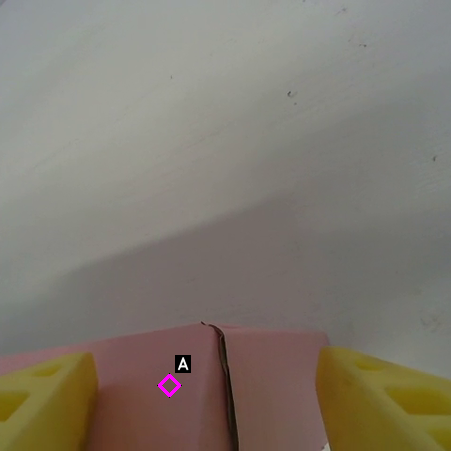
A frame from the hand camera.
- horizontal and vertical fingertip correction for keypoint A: left 0.8 cm, down 0.3 cm
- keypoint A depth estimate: 9.1 cm
